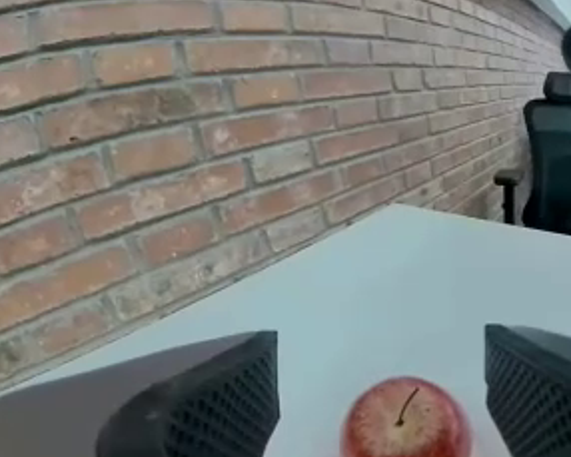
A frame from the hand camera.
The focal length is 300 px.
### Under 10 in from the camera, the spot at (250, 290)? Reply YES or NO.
NO

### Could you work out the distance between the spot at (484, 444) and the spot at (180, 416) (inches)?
9.0

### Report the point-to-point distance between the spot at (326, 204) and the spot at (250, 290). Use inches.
8.0

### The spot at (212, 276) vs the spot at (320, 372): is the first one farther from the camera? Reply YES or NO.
YES

